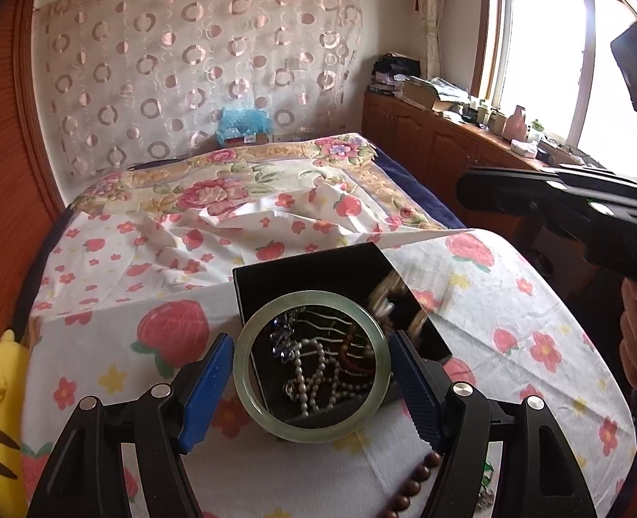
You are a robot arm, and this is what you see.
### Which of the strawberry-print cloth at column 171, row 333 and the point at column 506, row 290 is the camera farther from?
point at column 506, row 290

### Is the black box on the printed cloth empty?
No, it has jewelry in it.

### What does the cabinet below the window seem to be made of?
It seems to be made of reddish-brown wood.

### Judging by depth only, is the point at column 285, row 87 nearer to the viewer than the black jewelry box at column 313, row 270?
no

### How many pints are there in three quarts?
Six pints

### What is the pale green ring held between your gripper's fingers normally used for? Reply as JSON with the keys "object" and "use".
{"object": "bangle", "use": "worn around the wrist as jewelry"}

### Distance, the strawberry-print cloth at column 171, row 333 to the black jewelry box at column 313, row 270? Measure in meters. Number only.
0.15

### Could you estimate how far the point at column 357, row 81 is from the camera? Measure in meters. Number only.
1.80

